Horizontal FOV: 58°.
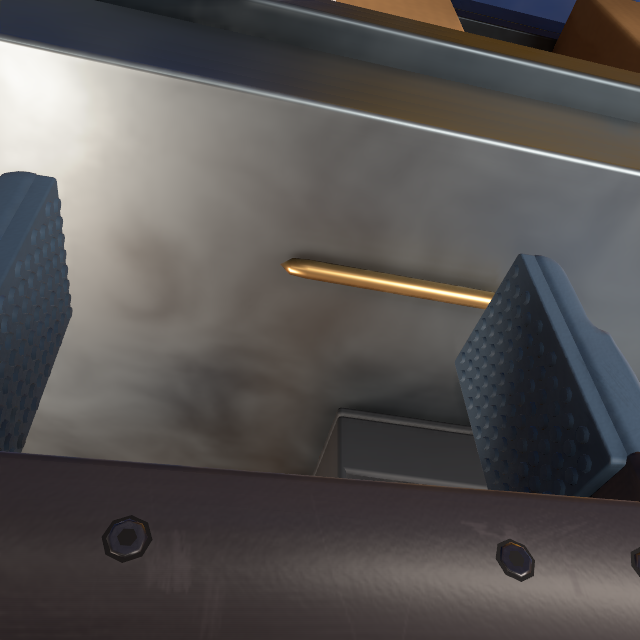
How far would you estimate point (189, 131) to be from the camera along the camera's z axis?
0.577ft

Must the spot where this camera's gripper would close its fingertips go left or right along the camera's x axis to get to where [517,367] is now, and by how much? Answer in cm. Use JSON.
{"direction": "right", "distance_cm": 4.8}

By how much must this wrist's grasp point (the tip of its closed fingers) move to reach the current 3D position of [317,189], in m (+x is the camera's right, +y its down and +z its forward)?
(0.006, -0.035, 0.058)

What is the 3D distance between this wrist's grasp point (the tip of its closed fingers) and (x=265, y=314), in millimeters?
100

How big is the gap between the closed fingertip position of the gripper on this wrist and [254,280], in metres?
0.088

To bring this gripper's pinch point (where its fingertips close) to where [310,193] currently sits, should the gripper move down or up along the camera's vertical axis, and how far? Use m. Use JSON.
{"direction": "up", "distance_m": 0.033}

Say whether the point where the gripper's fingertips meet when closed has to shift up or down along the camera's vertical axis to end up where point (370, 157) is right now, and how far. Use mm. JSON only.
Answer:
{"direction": "up", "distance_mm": 43}

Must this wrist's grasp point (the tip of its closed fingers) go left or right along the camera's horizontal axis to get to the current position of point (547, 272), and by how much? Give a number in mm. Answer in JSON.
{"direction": "right", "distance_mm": 55}

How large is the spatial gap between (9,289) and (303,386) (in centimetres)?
17.8

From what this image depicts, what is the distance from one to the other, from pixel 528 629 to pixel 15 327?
0.285 feet

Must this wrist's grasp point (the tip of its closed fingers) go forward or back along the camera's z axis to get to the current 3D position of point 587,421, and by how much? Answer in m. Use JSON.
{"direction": "back", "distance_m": 0.034}

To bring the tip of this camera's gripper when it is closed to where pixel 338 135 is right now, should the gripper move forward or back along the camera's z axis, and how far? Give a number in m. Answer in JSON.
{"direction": "forward", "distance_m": 0.045}

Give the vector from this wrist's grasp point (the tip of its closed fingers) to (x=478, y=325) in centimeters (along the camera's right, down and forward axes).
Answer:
(4.5, 0.9, 0.9)

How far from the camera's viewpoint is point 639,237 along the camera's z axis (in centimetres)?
20.0

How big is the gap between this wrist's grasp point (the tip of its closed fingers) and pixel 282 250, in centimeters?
7.8

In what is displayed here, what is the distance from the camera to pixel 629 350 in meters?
0.240

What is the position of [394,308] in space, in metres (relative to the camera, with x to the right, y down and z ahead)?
(0.029, -0.004, 0.226)

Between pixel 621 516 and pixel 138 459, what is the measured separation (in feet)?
0.898

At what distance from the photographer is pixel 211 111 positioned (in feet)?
0.562

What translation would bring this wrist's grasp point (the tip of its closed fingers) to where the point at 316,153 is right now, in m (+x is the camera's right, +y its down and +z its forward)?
(0.006, -0.044, 0.049)
